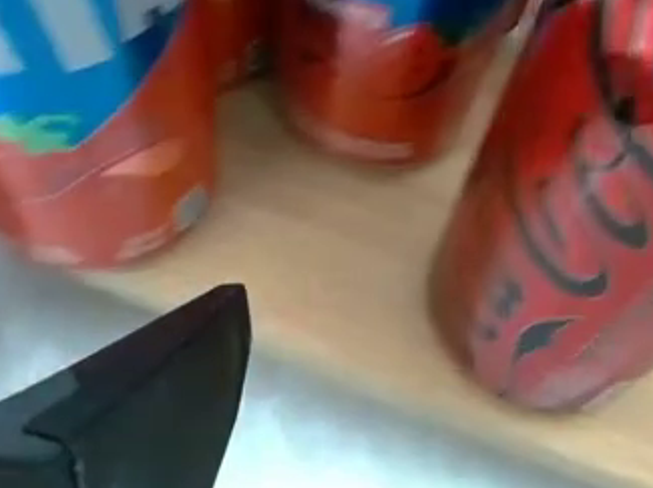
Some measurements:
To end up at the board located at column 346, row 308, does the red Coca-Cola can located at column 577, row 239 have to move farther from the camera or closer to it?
farther
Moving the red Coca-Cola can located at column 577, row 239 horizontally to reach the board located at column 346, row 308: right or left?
left
